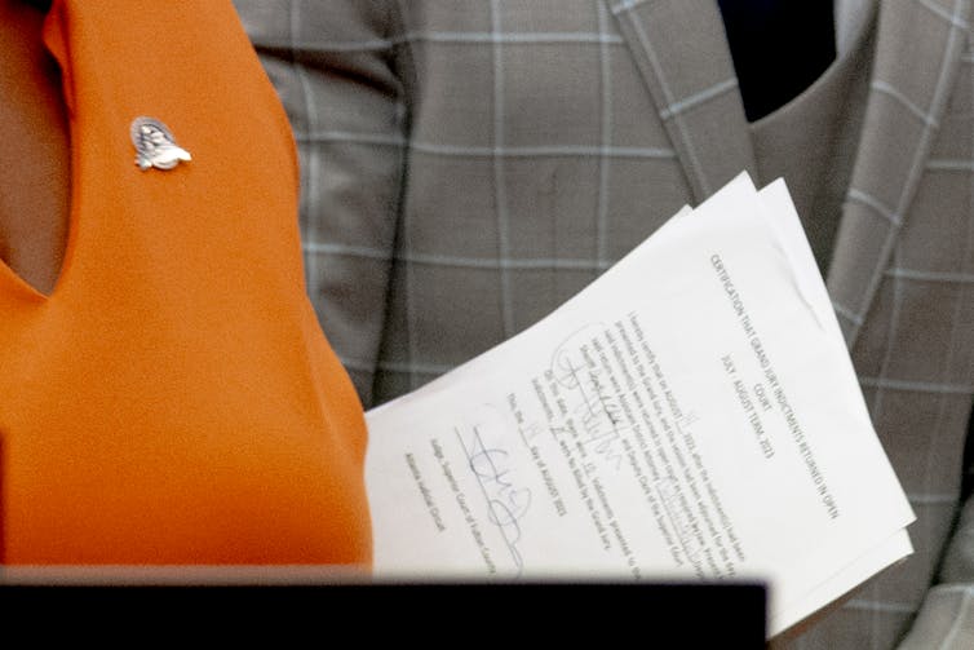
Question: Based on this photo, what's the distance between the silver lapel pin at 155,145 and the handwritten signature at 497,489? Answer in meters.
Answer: approximately 0.314 m

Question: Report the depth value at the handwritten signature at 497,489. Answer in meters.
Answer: approximately 1.107 m

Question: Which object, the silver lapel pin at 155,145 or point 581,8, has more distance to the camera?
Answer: point 581,8

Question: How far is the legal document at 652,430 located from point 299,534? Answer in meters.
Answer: approximately 0.304 m

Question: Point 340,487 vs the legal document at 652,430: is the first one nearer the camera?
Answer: yes

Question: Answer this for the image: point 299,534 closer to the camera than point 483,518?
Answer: yes

